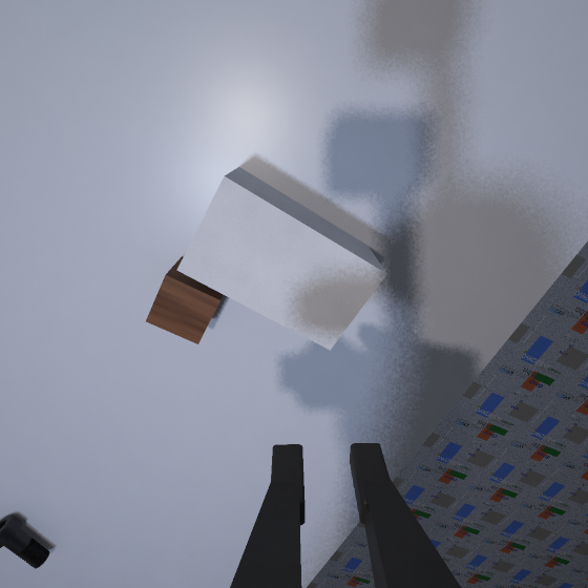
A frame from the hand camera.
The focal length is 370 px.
**Question:** Is the camera closer to the block located at [281, 259] than to the bolt located at [21, 542]?
**Answer:** yes

**Question:** The block located at [281, 259] and the spot at [215, 215]: distance? Roughly is fine. Reply in plain English.
**Answer:** roughly 0.04m

**Question:** The cube located at [184, 306] is how far from the camera? Roughly is fine. Reply in plain English.
**Answer:** It's 0.22m away.

